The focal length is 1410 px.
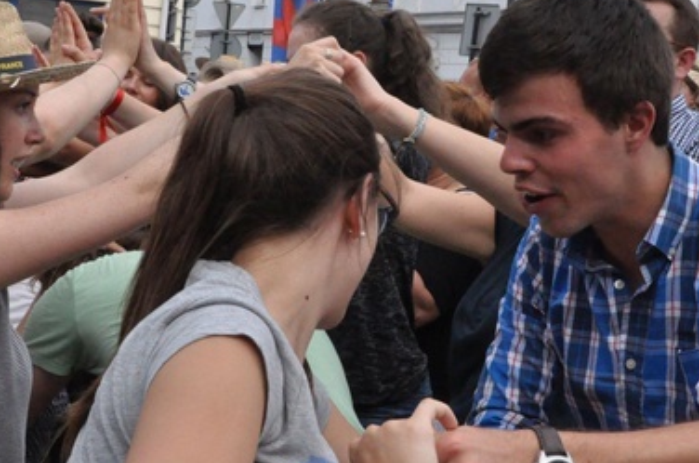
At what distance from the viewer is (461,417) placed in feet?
14.6

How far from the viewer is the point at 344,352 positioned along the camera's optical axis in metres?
4.40

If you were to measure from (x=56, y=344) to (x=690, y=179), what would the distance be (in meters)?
1.78

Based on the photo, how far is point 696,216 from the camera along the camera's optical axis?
8.20 ft

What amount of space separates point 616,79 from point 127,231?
3.15 ft

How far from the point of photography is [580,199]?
256cm

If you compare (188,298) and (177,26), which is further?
(177,26)

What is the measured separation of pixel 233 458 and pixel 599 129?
1.06 m

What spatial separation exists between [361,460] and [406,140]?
1.81m

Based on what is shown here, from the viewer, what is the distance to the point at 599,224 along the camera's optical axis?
103 inches

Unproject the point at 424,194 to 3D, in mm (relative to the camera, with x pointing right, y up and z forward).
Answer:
(215, 106, 4043)

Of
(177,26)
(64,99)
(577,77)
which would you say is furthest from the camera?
(177,26)

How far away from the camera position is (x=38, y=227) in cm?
259

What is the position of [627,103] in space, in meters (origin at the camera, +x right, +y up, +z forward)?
(0.50, 0.23, 2.55)

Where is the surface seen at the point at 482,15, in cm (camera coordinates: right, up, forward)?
(161, 262, 1717)

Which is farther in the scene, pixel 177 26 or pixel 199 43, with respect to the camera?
pixel 199 43

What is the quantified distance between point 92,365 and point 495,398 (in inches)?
48.7

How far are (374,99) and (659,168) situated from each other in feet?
3.66

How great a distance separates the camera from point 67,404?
12.8ft

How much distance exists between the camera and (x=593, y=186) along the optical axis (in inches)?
101

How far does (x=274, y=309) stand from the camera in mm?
2058

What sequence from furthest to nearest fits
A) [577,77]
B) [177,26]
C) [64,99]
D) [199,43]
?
[199,43]
[177,26]
[64,99]
[577,77]

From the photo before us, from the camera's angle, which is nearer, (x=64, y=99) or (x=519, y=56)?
(x=519, y=56)
